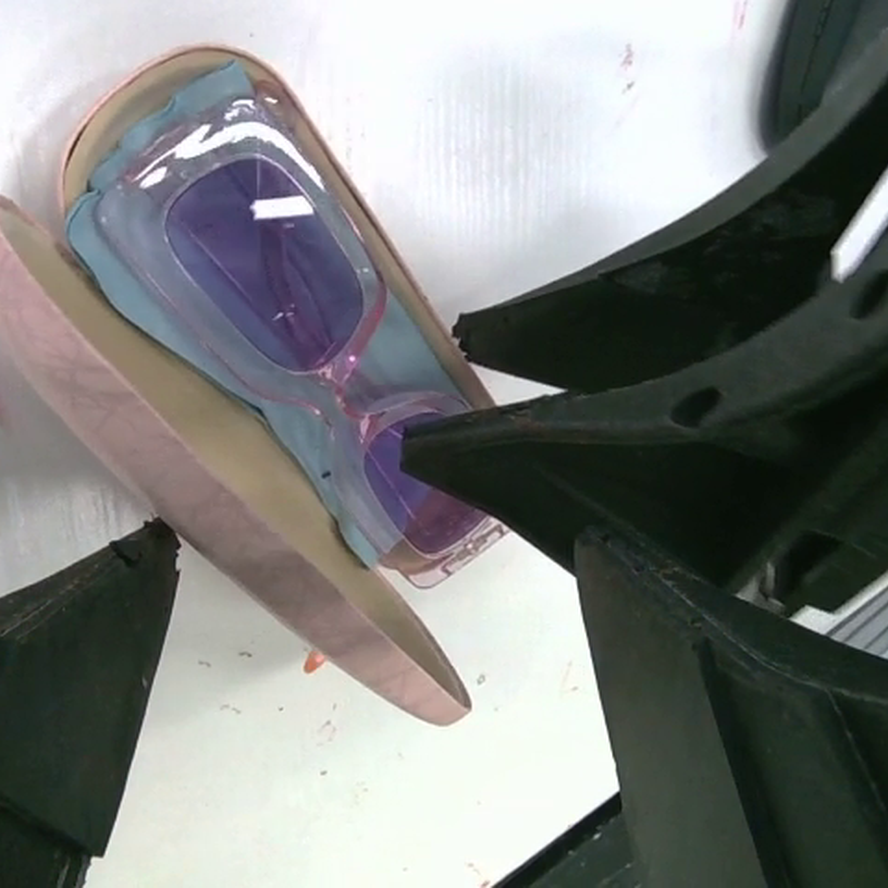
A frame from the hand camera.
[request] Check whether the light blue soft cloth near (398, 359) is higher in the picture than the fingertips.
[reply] Yes.
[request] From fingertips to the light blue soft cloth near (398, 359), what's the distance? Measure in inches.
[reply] 2.6 in.
